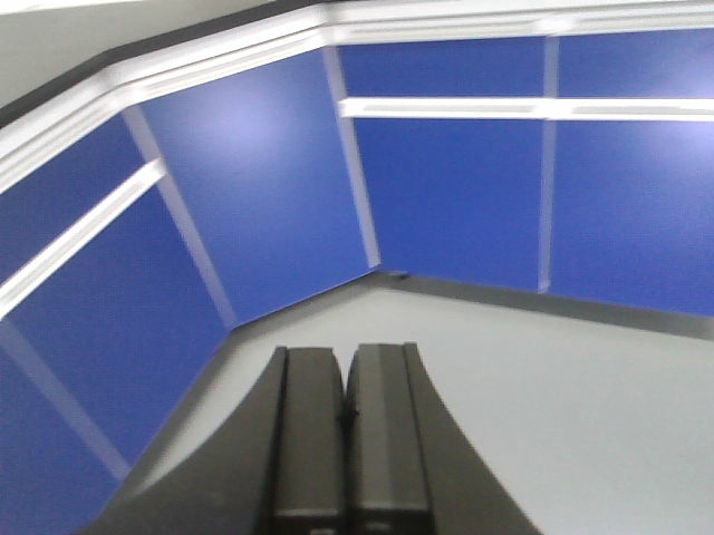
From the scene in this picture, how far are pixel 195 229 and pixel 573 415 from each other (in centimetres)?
81.0

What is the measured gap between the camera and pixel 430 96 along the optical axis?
1.002 m

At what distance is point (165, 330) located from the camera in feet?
3.501

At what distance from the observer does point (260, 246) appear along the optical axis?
1177mm

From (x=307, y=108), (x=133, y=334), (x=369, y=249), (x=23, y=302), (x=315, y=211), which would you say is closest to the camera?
(x=23, y=302)

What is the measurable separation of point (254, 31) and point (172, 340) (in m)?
0.605

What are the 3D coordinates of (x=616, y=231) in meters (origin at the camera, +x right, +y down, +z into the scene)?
(0.504, -0.023, 1.029)

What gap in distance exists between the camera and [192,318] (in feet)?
3.727

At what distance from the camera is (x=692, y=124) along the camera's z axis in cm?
86.1

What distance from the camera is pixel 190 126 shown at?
991 mm

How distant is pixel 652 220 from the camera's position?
38.89 inches

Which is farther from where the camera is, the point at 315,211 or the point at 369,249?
the point at 369,249

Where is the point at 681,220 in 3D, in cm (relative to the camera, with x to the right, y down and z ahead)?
(58.6, -4.1, 96.7)

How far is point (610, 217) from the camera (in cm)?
101.6

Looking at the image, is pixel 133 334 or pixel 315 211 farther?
pixel 315 211

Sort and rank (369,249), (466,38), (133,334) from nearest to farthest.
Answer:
(466,38)
(133,334)
(369,249)

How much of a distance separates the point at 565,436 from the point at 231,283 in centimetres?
72.8

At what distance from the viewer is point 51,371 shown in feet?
2.762

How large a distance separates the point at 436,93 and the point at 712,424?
0.761m

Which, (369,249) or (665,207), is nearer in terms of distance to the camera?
(665,207)

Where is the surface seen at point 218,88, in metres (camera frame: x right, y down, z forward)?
(-0.228, -0.276, 0.974)

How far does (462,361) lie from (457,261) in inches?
8.70

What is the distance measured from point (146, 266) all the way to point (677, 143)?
92.8 centimetres
